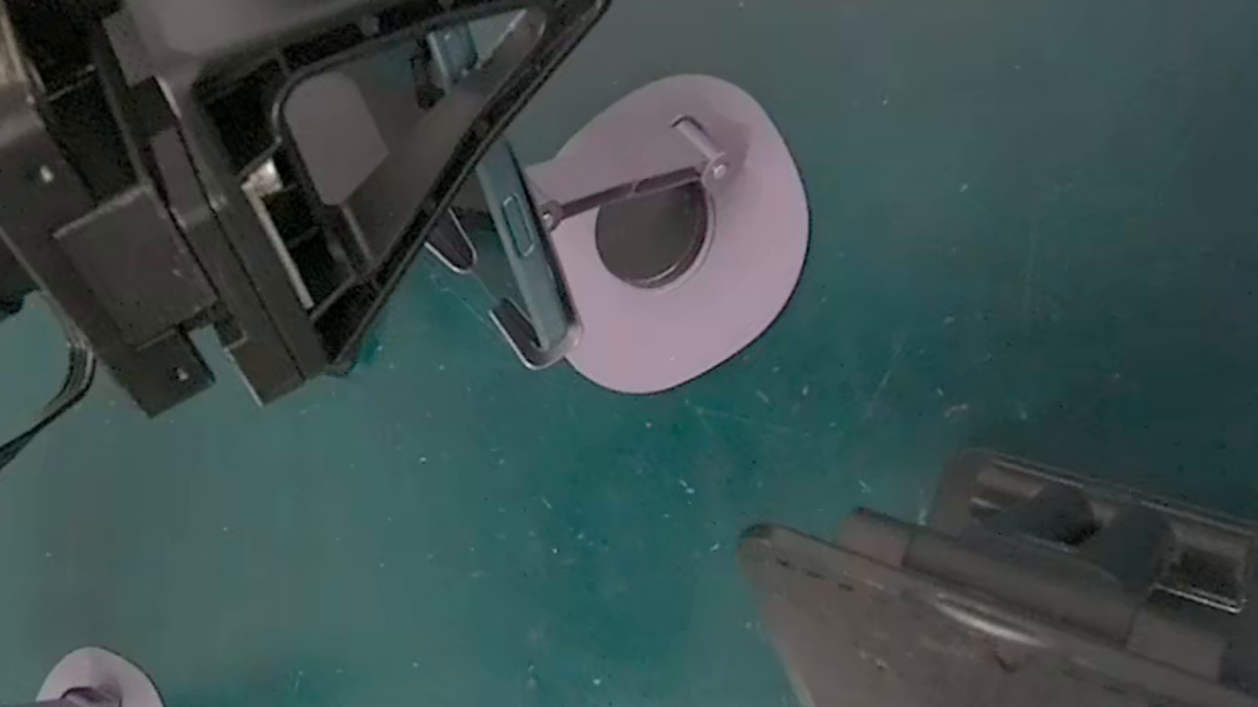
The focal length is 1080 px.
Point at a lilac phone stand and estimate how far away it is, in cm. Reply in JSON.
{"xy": [698, 232], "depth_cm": 29.9}
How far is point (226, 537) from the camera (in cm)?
38.1
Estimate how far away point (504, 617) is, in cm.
31.3
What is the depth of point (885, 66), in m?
0.283
